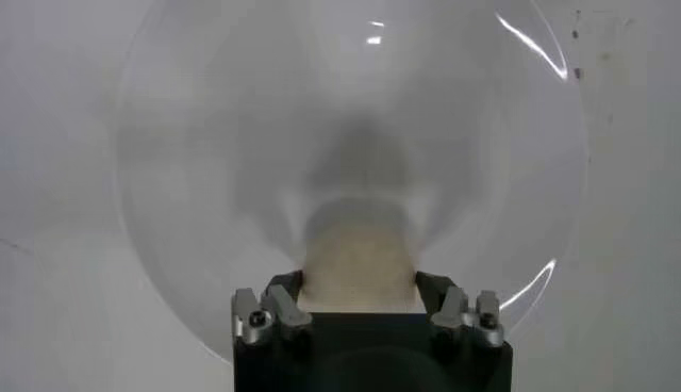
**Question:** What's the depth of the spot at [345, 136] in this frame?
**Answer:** About 24.8 centimetres

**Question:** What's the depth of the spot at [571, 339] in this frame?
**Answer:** About 27.9 centimetres

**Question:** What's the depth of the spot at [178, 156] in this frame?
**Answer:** About 23.2 centimetres

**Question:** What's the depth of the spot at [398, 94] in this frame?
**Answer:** About 25.1 centimetres

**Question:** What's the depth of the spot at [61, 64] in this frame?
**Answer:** About 22.9 centimetres

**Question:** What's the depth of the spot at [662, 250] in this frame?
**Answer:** About 28.7 centimetres

